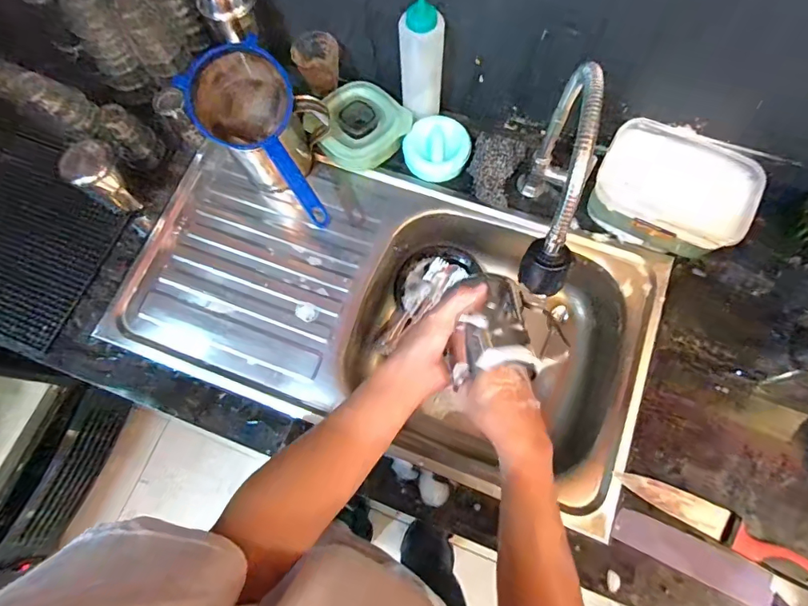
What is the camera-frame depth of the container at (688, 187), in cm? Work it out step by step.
Edges: (599, 166), (754, 220)
Real size parallel to the image plane ≈ 23.0 cm
Size in the image = √((754 - 599)² + (220 - 166)²) = 164 px
Focal length ≈ 460 px
Depth = focal length × real size / size in the image = 460 × 23.0 / 164 = 64.5 cm
